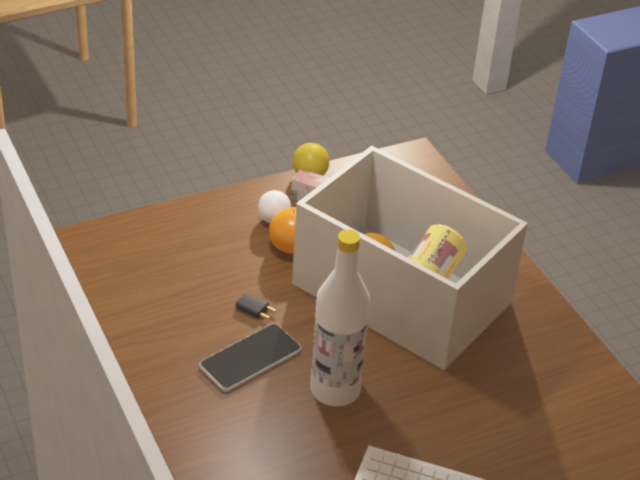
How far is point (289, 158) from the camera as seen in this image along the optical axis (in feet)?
12.160

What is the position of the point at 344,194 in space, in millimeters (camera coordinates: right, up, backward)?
(40, 74, -2152)

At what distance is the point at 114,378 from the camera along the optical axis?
1.689m

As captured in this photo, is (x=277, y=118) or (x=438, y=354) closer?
(x=438, y=354)

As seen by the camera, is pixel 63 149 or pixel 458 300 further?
pixel 63 149

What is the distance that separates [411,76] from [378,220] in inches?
74.07

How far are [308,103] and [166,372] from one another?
2.024 m

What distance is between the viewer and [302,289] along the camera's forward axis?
2.151m

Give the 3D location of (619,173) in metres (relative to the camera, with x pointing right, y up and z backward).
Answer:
(0.850, 0.189, -3.737)

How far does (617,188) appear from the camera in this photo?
3.683 metres

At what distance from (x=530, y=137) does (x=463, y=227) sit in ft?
5.860

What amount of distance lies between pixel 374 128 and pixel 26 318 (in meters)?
1.792

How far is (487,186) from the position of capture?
365.8 cm

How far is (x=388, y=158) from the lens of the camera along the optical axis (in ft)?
7.058

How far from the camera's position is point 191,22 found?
4.223 meters

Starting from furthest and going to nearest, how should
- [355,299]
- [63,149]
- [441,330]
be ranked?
[63,149] > [441,330] > [355,299]

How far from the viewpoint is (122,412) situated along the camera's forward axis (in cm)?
165.6
